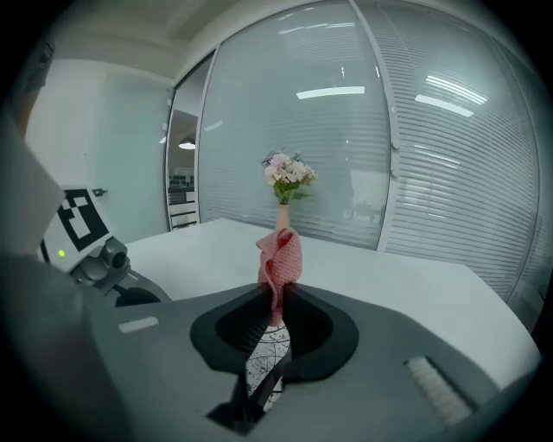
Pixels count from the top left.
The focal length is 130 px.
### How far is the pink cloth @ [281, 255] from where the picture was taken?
10.7 cm

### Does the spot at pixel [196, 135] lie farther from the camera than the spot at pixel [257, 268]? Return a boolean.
true

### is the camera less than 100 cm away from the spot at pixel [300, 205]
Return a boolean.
true

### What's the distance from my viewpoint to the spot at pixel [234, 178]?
66.0 cm

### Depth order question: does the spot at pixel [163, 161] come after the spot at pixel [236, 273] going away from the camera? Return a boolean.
true

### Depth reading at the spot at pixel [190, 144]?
280.3 cm

